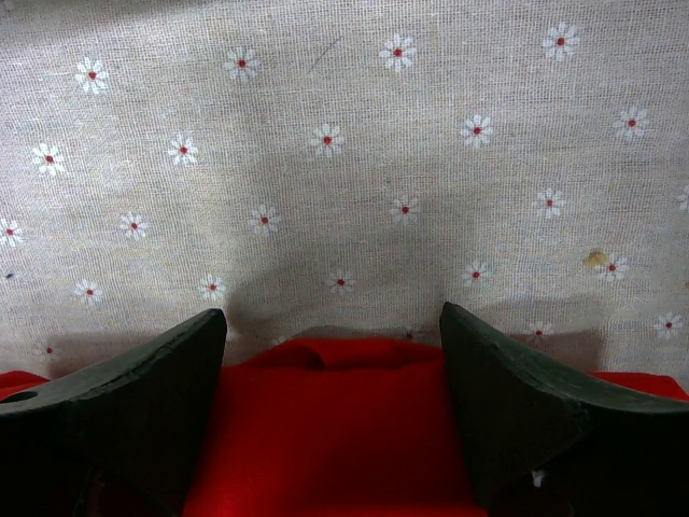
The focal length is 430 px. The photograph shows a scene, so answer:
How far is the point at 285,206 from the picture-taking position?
14.9cm

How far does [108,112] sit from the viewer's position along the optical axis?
14.0 cm

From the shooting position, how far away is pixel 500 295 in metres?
0.157

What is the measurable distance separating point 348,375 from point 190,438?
0.160ft

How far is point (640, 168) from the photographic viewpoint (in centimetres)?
14.1

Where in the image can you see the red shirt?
(323, 442)

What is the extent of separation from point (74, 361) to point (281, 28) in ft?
0.500

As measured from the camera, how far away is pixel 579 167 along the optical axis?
0.141 metres

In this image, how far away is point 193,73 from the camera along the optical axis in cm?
13.5

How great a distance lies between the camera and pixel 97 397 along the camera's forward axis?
0.241 feet

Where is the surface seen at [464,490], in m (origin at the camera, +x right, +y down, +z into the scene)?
(0.030, 0.059, 0.109)

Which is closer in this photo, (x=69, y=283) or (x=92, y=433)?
(x=92, y=433)

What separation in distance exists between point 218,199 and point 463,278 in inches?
3.63

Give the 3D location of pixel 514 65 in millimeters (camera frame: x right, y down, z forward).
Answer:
(52, -61, 132)

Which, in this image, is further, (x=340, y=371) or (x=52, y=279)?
(x=52, y=279)

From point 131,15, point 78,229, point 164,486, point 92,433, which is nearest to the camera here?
point 92,433

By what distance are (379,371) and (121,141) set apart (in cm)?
11.6

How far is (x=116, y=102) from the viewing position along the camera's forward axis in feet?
0.457
